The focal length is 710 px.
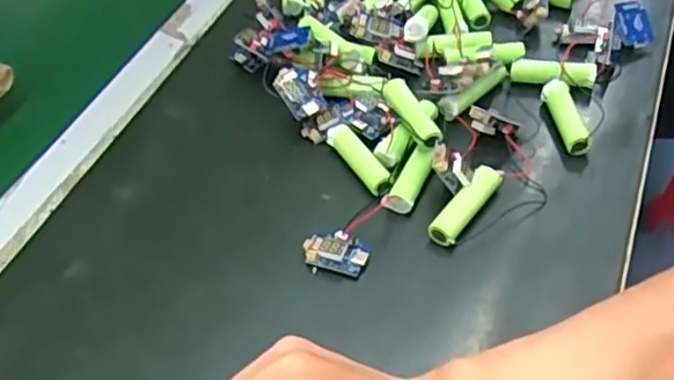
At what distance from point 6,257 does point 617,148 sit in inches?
13.54

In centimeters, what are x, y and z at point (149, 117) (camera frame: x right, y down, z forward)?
(-12.0, -4.6, 45.5)

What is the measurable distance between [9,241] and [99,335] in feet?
0.29

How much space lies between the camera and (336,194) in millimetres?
391

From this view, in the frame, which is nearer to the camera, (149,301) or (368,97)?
(149,301)

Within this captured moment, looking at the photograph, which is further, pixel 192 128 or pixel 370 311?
pixel 192 128

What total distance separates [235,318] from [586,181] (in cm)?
20.4

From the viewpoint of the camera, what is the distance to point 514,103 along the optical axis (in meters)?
0.43

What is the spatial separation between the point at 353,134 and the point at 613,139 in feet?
0.48

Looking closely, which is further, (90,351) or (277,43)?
(277,43)

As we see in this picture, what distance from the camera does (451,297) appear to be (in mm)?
348

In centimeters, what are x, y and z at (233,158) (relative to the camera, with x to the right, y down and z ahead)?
(-6.1, -1.9, 41.9)

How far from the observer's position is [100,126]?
0.45 metres

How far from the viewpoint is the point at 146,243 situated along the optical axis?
386 millimetres

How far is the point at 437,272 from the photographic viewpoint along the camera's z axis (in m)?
0.36

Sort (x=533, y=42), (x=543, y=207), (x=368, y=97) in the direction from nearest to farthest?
(x=543, y=207) → (x=368, y=97) → (x=533, y=42)

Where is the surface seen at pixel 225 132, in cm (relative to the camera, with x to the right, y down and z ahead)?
(-6.8, -3.5, 43.4)

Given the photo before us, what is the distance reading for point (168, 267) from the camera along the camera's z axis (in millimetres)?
375

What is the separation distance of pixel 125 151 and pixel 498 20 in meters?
0.26

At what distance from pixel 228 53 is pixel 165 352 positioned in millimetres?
222

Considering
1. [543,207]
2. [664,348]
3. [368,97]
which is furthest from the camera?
[368,97]

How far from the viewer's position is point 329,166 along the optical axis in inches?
16.03

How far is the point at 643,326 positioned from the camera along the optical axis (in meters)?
0.28
